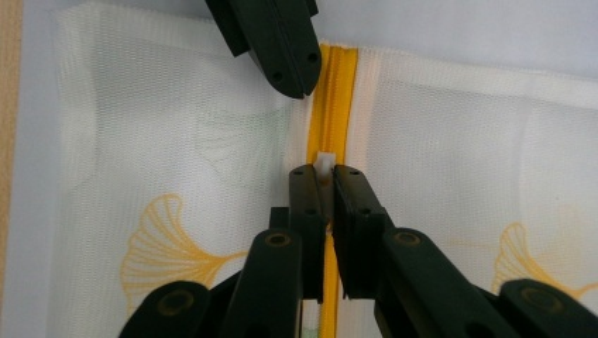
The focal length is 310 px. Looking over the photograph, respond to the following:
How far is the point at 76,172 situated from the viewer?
0.10 metres

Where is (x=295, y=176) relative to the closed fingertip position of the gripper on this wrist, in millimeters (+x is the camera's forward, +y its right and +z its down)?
(-28, -10, -4)

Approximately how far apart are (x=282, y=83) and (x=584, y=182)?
0.13 metres

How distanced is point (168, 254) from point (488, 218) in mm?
124

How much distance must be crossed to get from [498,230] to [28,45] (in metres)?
0.18

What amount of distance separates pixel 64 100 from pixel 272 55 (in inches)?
2.94

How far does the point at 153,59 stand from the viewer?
0.10m

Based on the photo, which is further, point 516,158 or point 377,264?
point 516,158

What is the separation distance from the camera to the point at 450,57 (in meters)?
0.12

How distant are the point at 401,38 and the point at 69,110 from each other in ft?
0.40

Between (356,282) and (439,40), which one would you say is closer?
(356,282)

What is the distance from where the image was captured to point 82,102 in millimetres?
103

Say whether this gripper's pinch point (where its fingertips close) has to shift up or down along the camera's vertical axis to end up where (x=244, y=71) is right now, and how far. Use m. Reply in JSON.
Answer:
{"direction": "up", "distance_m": 0.041}

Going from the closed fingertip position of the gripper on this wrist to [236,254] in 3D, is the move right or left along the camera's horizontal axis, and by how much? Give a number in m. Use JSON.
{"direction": "left", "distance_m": 0.032}

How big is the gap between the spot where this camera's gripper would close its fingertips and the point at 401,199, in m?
0.03

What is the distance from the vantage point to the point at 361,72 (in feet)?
0.37

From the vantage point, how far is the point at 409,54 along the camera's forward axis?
116 mm

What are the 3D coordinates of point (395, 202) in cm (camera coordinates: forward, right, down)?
(11.8, 3.7, 1.3)

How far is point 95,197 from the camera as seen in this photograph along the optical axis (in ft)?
0.35

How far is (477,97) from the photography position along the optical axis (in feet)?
0.39

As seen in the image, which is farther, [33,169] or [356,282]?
[33,169]

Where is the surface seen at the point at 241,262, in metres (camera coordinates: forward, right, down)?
(0.113, -0.021, 0.035)

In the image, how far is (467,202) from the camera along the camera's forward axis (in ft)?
0.40

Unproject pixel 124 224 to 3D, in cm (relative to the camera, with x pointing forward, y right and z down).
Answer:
(10.7, -6.1, 2.0)

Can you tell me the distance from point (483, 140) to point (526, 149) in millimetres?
19
